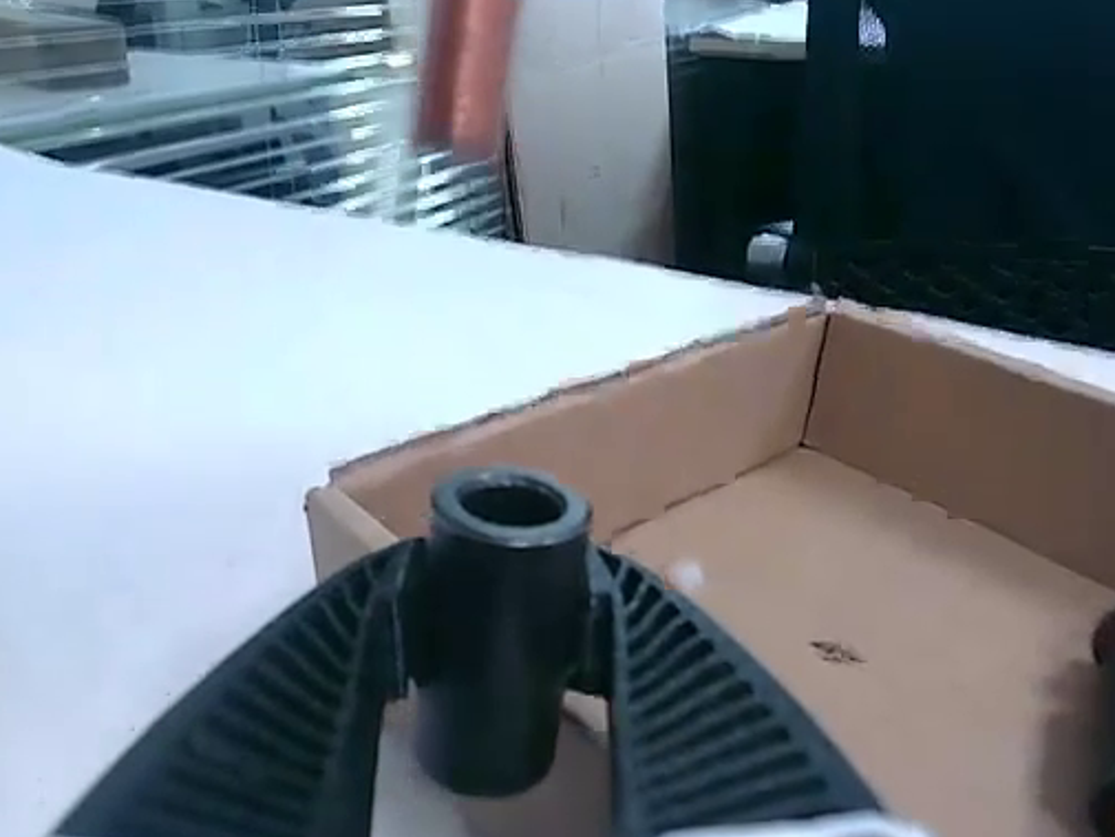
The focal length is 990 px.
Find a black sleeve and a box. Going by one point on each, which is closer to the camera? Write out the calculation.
Black sleeve: at (506, 623), depth ≈ 11.2 cm
Box: at (921, 438), depth ≈ 23.1 cm
Comparison: 11.2 < 23.1
Closer to the camera: black sleeve
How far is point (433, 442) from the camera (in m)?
0.181
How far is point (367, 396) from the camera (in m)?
0.306
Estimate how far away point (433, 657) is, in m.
0.117
